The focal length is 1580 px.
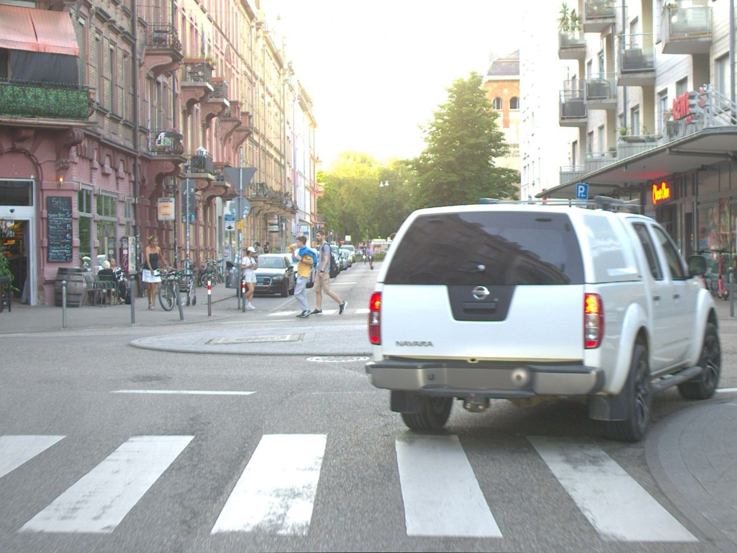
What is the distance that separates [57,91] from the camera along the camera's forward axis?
37682mm

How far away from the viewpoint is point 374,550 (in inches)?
305

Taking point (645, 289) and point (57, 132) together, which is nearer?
point (645, 289)

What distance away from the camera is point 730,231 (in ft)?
133

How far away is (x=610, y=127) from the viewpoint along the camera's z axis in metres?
60.0

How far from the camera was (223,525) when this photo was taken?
27.6 ft

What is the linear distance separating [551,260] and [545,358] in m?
0.67

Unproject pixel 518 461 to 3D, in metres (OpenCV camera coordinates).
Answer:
(1.03, 1.27, 10.84)

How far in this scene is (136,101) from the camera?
47499 mm

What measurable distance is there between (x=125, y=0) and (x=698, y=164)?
16958mm

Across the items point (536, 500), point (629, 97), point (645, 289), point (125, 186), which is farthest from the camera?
point (629, 97)

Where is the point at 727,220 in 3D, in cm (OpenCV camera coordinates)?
(929, -144, 4077)

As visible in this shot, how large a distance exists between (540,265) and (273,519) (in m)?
3.16

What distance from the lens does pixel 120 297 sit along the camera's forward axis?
137 ft

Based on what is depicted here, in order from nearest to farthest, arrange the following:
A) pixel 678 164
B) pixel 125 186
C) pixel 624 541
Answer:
pixel 624 541 < pixel 678 164 < pixel 125 186

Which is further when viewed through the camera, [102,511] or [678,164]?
[678,164]

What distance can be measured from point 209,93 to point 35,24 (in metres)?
24.6

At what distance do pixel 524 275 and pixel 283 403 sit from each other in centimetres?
420

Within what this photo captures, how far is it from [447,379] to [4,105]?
27667 millimetres

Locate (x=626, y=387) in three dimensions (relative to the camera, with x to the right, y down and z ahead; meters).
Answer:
(1.81, 0.77, 11.11)

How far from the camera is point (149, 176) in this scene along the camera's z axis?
4953 centimetres

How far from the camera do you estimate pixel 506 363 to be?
10.9 meters
